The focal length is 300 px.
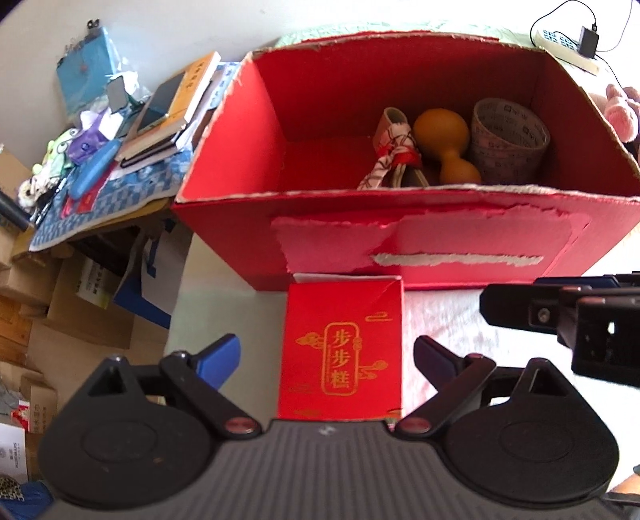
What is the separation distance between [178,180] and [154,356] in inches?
41.44

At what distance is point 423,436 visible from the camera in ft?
0.19

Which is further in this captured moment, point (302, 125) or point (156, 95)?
point (156, 95)

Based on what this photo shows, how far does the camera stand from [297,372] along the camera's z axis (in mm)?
181

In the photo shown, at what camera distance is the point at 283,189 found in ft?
1.00

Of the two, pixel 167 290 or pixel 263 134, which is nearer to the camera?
pixel 263 134

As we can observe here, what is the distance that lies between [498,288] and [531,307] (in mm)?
21

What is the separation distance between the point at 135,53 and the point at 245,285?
0.75m

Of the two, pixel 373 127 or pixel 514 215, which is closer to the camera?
pixel 514 215

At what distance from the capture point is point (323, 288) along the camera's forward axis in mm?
202

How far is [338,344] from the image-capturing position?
7.24 inches

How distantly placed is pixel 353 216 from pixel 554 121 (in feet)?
0.78

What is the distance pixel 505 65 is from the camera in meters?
0.20

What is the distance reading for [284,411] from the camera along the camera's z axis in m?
0.17

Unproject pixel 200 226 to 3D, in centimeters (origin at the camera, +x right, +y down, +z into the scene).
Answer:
(-7.6, -2.4, 16.3)

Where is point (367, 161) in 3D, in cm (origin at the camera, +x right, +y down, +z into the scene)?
(3.9, -11.0, 30.0)

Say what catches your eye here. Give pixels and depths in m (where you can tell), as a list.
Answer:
- large open red cardboard box (420, 247): 0.166 m
- power strip (567, 45)

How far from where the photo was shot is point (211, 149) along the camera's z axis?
6.92 inches
